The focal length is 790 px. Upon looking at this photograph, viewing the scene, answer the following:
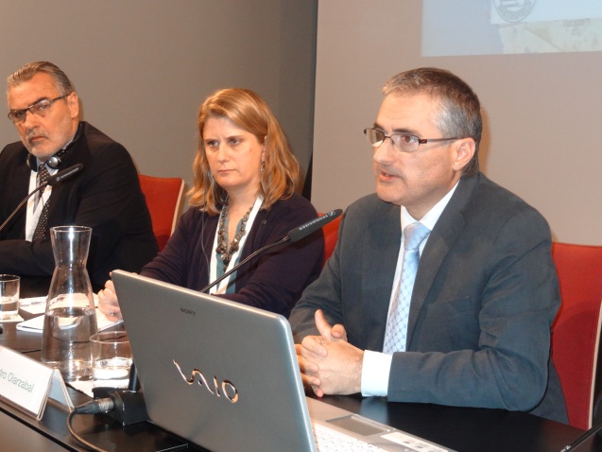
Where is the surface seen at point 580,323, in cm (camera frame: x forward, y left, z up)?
(172, -60, -21)

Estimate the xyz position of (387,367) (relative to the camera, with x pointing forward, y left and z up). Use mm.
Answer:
(1476, -161, -262)

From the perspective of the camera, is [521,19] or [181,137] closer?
[521,19]

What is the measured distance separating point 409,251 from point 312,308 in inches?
12.3

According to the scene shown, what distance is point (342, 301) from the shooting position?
1947mm

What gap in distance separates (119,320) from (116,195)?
1104 millimetres

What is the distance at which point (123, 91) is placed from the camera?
4.94m

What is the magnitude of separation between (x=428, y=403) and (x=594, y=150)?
2379 mm

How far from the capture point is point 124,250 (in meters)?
2.94

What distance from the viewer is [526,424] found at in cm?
134

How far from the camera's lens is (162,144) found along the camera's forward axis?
5170mm

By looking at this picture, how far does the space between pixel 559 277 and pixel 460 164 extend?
330mm

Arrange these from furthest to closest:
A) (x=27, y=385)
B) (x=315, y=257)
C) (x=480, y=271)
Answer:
(x=315, y=257)
(x=480, y=271)
(x=27, y=385)

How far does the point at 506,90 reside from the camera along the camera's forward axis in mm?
3806

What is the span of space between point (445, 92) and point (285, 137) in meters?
0.86

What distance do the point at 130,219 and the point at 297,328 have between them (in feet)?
4.23

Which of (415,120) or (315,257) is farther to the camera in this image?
(315,257)

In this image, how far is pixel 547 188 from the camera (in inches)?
145

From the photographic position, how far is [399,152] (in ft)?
5.77

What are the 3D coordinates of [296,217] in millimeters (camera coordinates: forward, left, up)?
(2354, 14, 24)

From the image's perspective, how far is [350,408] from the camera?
139 cm

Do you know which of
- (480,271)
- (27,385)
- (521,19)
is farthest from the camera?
(521,19)

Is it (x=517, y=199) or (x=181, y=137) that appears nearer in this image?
(x=517, y=199)
